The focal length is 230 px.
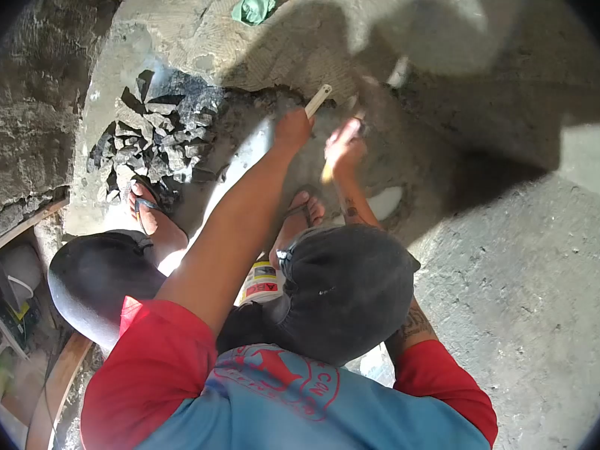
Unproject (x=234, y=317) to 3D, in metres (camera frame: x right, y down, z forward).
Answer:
(-0.130, 0.180, 0.416)

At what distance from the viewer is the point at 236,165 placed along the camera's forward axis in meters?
0.612

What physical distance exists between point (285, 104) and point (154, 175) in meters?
0.419

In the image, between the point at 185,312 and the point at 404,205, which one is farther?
the point at 404,205

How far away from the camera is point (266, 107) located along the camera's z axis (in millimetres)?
565

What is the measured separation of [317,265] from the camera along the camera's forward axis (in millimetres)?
212

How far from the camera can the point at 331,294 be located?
0.186 m

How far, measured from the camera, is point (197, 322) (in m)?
0.166

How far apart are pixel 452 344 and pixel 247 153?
878mm

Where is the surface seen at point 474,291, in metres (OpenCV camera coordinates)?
(0.553, 0.205, 0.556)

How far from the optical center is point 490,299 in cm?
49.0

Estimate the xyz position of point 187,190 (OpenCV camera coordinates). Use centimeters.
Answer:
(-32.0, -10.0, 60.1)

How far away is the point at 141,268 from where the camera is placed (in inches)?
9.71

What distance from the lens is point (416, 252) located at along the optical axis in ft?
2.640

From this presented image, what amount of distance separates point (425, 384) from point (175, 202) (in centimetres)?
69.2

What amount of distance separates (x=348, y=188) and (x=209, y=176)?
39.4cm

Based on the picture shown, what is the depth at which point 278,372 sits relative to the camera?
23.6 centimetres

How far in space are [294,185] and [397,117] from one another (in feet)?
1.255

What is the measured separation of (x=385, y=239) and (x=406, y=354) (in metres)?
0.180
